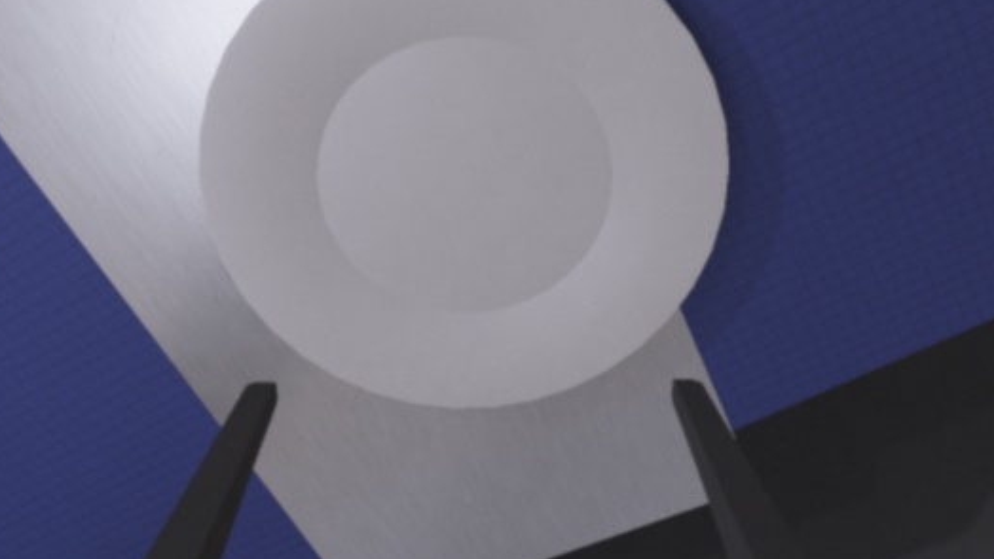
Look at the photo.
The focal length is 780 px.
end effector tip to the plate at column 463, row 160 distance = 248 mm
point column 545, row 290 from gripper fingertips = 273 mm
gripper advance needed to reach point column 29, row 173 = 252 mm
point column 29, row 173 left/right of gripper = Left
